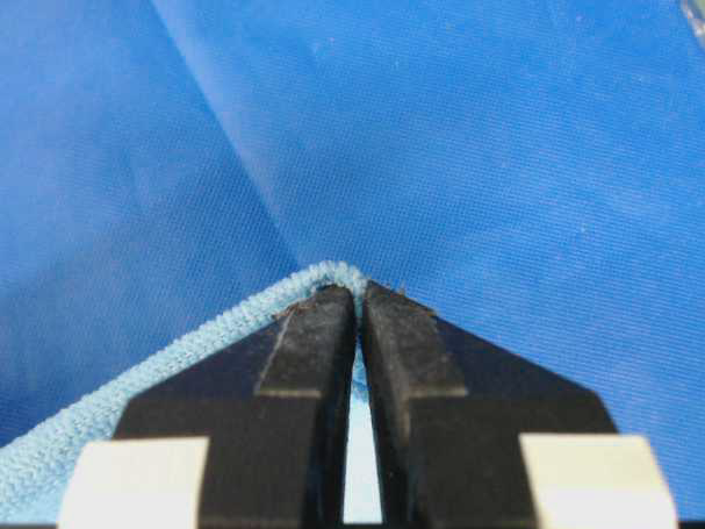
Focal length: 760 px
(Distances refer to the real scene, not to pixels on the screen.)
How far is point (624,299) located from point (37,370)? 7.3 in
How far is point (570,179) located from point (373,194)? 2.6 in
How far is point (563,185) located from point (180,281)? 5.1 in
